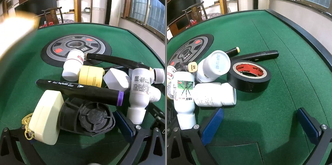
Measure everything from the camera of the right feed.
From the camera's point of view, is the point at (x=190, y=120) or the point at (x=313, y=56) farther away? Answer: the point at (x=313, y=56)
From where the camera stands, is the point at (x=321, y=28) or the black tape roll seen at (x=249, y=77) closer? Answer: the black tape roll seen at (x=249, y=77)
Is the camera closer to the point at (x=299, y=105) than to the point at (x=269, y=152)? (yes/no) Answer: no
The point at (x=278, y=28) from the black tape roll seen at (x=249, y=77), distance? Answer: 260 mm
